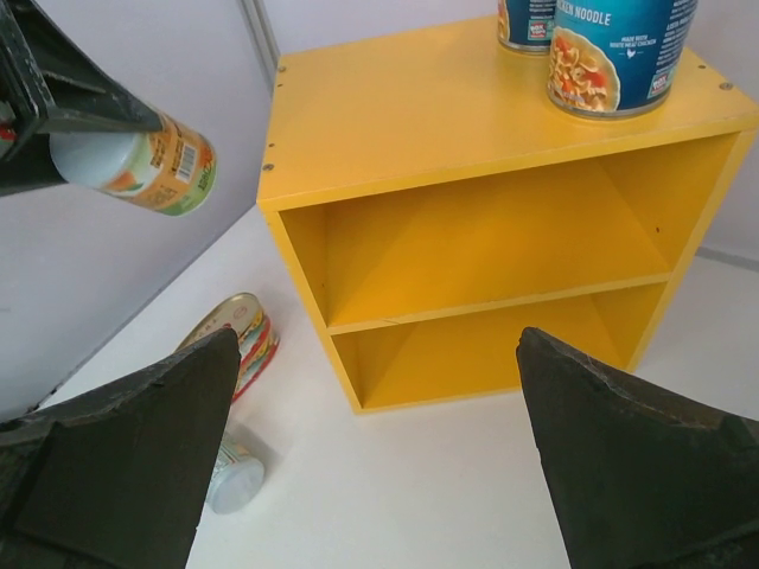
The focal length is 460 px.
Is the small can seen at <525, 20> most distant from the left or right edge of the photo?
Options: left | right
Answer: left
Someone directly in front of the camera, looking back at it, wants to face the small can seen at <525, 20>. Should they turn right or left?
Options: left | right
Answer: left
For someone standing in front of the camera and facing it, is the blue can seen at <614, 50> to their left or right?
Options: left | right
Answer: left
